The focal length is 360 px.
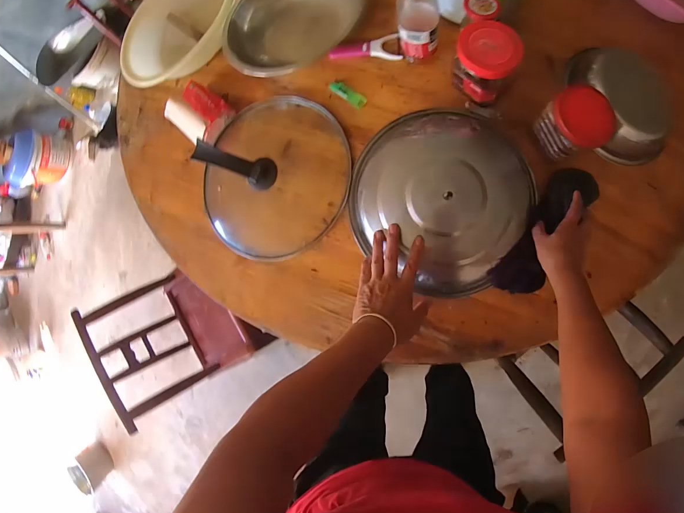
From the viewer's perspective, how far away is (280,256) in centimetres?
65.2

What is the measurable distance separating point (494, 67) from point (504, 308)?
0.399 meters

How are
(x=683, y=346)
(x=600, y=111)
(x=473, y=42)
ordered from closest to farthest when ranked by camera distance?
1. (x=600, y=111)
2. (x=473, y=42)
3. (x=683, y=346)

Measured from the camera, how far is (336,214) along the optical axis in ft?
2.053

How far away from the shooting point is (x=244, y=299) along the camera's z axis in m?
0.675

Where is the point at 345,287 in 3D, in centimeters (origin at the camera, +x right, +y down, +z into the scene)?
(0.6, 5.5, 63.6)

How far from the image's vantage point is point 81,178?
167.3 cm

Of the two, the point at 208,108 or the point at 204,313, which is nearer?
the point at 208,108

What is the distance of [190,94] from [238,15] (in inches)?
7.46

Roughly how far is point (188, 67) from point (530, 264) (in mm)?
757

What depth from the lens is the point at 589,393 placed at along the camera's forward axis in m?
0.274

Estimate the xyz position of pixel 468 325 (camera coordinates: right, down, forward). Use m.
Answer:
(0.217, 0.119, 0.583)

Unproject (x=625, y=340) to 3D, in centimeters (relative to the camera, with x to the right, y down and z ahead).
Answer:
(101.8, 29.3, 97.0)

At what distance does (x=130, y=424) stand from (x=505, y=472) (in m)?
1.353

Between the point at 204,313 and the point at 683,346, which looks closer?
the point at 683,346

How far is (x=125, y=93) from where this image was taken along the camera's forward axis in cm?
77.1

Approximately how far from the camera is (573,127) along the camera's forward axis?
376 millimetres

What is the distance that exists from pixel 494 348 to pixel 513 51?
50.3cm

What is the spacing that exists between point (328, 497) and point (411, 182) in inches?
17.73

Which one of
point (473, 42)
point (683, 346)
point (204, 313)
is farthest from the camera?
point (204, 313)

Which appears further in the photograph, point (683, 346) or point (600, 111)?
point (683, 346)

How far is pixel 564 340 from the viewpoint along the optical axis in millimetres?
355

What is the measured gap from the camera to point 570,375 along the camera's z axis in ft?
1.026
